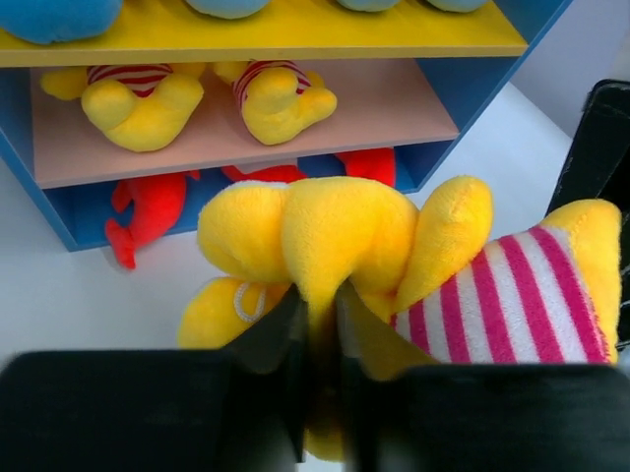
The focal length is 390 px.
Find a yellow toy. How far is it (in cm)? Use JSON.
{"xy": [283, 100], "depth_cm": 36.8}
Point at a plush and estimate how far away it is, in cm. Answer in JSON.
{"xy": [533, 295], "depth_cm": 11.5}
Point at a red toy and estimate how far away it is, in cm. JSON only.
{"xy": [158, 196], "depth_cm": 44.5}
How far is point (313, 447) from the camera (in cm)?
11.4
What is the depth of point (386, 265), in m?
0.132
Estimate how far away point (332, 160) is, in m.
0.602
